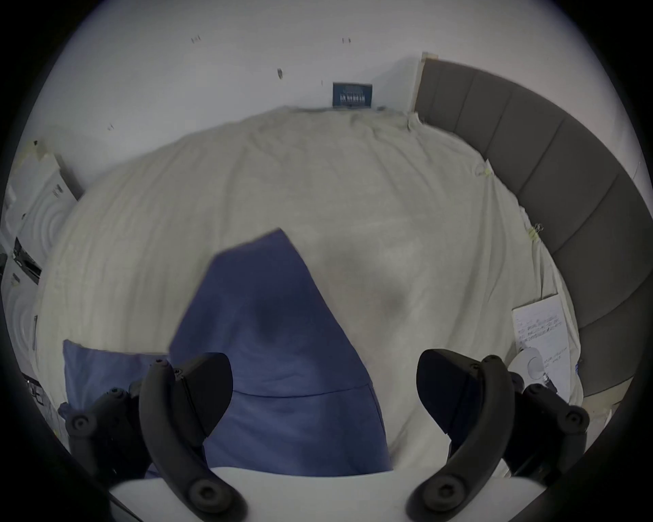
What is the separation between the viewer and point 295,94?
0.620 m

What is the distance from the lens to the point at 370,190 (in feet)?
0.925

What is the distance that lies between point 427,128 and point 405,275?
51.0 centimetres

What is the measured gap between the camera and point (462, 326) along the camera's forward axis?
0.591 ft

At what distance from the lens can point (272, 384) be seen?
15.0 cm

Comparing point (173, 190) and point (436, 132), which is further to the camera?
point (436, 132)

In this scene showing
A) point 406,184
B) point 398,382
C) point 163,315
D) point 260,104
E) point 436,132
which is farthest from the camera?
point 260,104

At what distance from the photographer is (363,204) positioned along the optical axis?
0.267 meters

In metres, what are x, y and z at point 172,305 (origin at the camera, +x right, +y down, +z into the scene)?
(-0.195, 0.056, 0.189)

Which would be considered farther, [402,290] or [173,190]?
[173,190]

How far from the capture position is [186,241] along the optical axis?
0.773 ft

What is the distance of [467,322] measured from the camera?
7.16 inches

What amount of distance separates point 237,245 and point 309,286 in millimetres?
114

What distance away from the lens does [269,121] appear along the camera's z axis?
0.463m

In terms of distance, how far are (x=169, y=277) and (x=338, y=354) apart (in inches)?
9.38

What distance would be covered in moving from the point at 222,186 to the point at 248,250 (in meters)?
0.168

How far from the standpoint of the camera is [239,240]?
23.5cm

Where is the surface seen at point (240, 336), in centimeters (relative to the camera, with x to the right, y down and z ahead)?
(-8.5, 7.4, 17.0)

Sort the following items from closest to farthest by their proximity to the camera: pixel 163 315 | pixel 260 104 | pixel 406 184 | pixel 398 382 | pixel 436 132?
pixel 398 382
pixel 163 315
pixel 406 184
pixel 436 132
pixel 260 104

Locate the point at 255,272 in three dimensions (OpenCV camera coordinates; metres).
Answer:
(-0.078, 0.012, 0.204)

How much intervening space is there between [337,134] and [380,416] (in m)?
0.512

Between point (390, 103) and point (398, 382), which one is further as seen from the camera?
point (390, 103)

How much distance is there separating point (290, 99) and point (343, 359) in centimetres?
93.2
